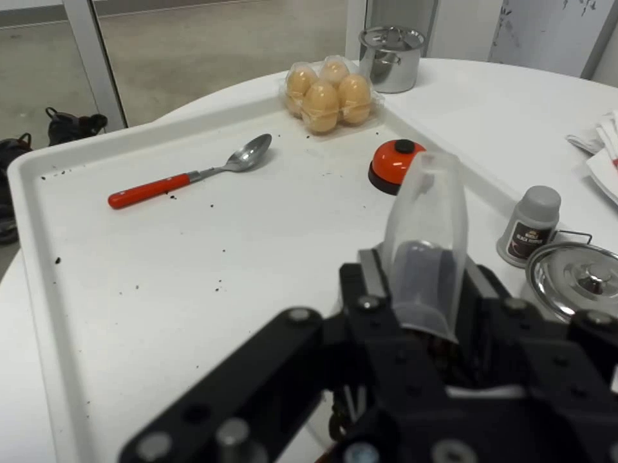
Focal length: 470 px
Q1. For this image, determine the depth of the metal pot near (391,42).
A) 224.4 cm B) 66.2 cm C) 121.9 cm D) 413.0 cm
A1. B

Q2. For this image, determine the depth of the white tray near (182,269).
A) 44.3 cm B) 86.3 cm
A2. A

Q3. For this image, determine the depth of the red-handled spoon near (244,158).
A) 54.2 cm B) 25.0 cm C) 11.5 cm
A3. A

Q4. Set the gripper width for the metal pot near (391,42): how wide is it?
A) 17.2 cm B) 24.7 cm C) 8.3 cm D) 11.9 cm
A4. C

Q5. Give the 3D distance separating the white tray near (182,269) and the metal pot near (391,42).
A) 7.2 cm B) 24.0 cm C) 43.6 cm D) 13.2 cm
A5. C

